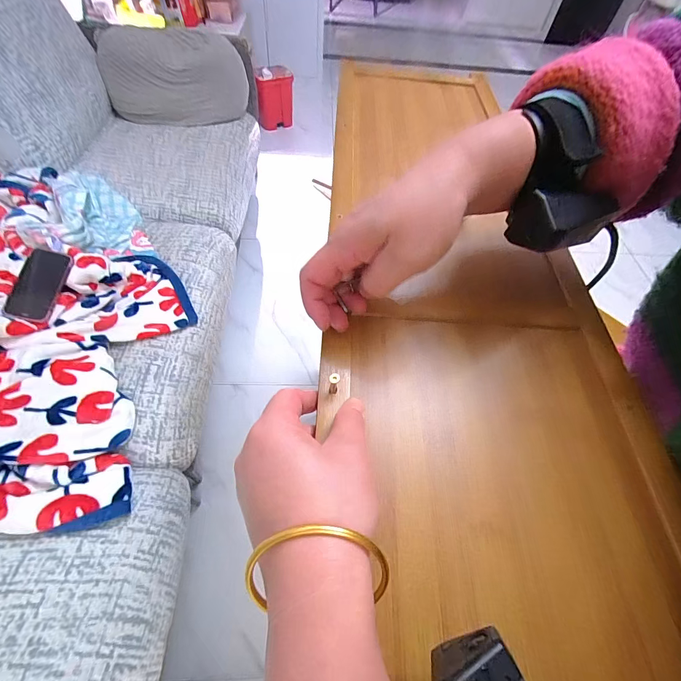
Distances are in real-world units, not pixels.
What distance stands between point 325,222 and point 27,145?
1.36 m

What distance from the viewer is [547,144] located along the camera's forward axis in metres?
0.21

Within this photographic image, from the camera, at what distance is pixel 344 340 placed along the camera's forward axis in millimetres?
258

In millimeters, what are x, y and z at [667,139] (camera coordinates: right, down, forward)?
(197, -121, 209)

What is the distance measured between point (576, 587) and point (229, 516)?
1088mm

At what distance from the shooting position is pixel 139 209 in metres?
1.11

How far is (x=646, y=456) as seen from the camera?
0.735ft

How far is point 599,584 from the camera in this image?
0.623 feet

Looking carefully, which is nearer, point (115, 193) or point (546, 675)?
point (546, 675)

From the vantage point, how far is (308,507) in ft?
0.47

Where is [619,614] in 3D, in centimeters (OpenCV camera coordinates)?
(14.7, 14.4, 18.3)

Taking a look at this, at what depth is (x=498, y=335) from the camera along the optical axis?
10.74 inches

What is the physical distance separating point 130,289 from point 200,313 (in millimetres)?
173

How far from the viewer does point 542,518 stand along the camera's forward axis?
20.4cm

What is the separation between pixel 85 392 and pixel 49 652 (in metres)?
0.40

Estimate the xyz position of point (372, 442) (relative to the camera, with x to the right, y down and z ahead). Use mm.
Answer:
(20, 64, 219)

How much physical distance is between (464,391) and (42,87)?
152.2 cm

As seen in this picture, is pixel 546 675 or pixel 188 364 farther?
pixel 188 364

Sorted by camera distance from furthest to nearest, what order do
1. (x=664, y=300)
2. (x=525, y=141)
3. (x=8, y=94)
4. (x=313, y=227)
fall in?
(x=313, y=227), (x=8, y=94), (x=664, y=300), (x=525, y=141)

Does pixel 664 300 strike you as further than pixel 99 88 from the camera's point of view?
No

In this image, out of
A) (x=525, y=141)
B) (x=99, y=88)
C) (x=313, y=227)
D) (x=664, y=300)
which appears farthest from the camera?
(x=313, y=227)

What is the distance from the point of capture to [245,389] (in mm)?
1281

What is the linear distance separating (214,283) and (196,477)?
576 millimetres
